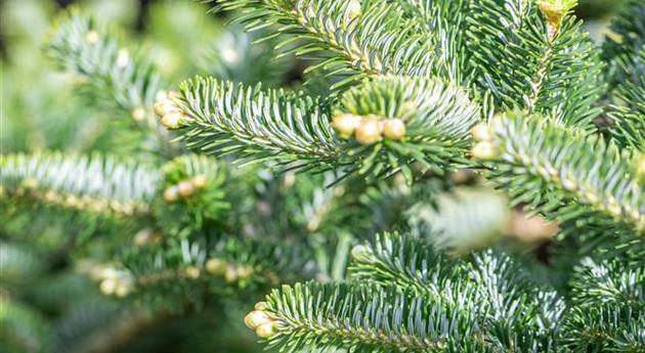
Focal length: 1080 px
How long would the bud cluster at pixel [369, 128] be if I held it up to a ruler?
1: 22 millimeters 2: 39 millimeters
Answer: 1
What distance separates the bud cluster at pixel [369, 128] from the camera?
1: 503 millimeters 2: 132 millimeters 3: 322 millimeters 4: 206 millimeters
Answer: 3
